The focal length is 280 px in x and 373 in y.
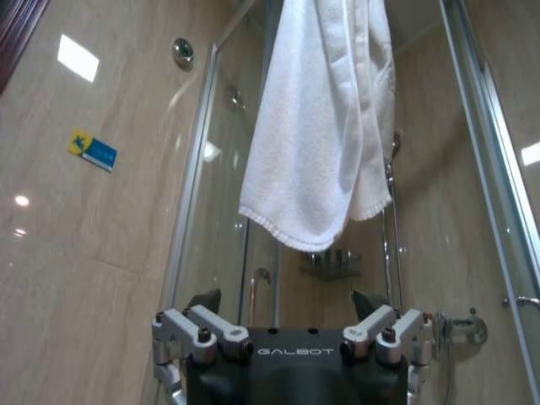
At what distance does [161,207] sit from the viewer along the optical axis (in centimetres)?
93.4

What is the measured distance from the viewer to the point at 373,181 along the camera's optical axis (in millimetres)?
550

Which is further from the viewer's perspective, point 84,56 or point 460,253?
point 460,253

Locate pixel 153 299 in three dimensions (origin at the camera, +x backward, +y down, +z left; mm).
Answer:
(-841, 220, 369)

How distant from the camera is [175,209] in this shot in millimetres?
969

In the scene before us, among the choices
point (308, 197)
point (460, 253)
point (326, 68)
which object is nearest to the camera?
point (308, 197)

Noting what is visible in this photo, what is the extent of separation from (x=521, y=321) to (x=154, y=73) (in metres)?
1.209

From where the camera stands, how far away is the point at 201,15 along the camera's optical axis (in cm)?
127.7

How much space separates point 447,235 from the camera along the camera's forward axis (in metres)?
1.148

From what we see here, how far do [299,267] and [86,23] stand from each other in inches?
44.76

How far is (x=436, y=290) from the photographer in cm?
112.0

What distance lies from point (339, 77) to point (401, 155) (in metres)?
0.980

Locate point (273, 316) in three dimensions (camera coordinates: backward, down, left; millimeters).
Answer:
(-575, 176, -1)

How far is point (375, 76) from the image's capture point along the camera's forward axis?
0.656 m

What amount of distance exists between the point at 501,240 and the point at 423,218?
587 mm

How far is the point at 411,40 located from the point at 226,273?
1369mm

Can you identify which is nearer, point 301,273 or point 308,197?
point 308,197

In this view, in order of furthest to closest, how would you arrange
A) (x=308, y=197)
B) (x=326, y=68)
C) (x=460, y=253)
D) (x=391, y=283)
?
(x=391, y=283) > (x=460, y=253) > (x=326, y=68) > (x=308, y=197)

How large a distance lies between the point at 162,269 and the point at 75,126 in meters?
0.407

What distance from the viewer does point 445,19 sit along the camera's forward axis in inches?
34.96

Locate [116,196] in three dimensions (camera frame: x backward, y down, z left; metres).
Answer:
(-0.841, -0.021, 0.484)

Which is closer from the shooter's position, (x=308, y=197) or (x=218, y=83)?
(x=308, y=197)

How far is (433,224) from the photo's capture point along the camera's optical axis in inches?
47.32
